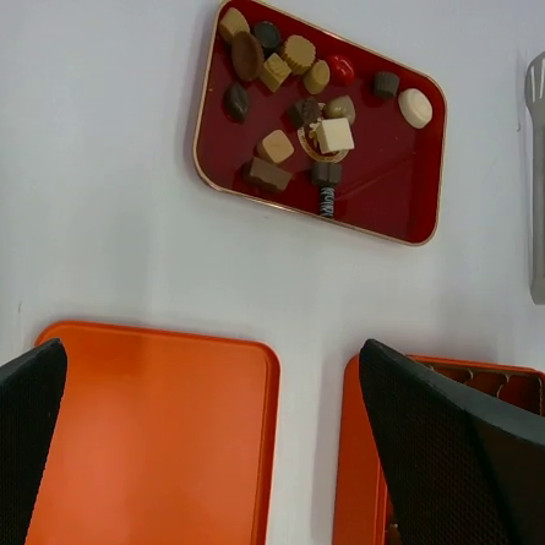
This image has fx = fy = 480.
<question>Would the NumPy slice img[:, :img.shape[1] // 2] include the orange lid?</question>
<answer>yes</answer>
<question>Sharing only one half of the picture, right or left, which half would mostly leave out the orange lid?</question>
<answer>right</answer>
